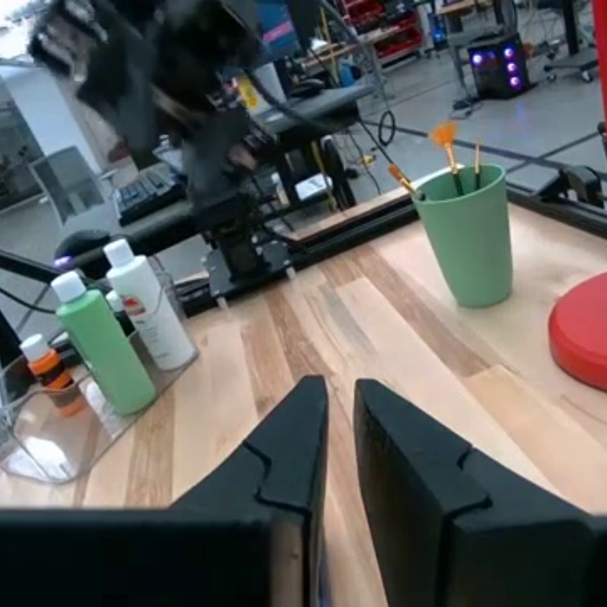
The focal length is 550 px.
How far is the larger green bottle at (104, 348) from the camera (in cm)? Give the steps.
Actual size: about 16.5 cm
Edge pixels: (63, 277), (140, 409)
Size in pixels = sqrt((140 - 63)^2 + (409 - 277)^2) = 153 px
Distance from the camera = focal length * actual size / size in pixels = 550 * 16.5 / 153 = 59.3 cm
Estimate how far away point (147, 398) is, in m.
0.614
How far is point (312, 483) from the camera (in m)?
0.069
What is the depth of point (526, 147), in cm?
351.3
